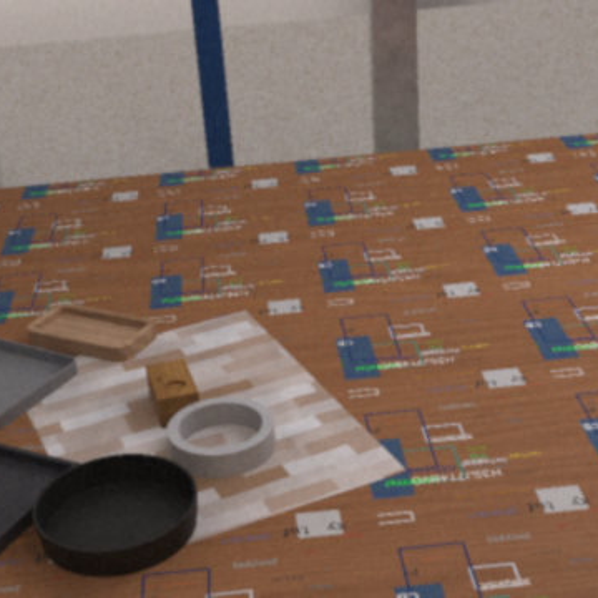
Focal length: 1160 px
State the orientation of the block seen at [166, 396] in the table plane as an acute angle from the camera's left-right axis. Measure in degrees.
Roughly 74 deg
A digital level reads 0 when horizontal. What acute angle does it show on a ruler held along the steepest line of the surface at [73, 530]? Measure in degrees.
Roughly 0 deg
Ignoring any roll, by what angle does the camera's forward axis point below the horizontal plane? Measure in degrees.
Roughly 26 deg
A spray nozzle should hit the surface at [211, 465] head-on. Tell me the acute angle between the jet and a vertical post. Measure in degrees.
Roughly 90 deg
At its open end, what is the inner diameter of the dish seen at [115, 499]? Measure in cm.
Roughly 13 cm
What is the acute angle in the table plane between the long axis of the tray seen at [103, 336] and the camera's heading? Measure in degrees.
Roughly 61 deg
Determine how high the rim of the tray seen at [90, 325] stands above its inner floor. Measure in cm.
Roughly 1 cm
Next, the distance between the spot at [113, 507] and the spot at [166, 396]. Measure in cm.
Roughly 14 cm
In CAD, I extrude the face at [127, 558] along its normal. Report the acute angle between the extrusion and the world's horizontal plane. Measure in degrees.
Roughly 5 deg
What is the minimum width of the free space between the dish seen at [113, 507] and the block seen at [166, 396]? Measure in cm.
Roughly 8 cm
